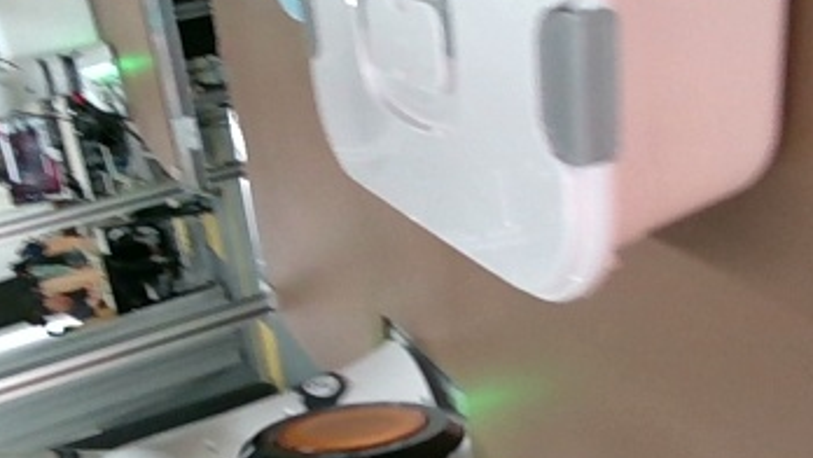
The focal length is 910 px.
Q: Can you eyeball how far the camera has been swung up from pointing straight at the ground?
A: approximately 68 deg
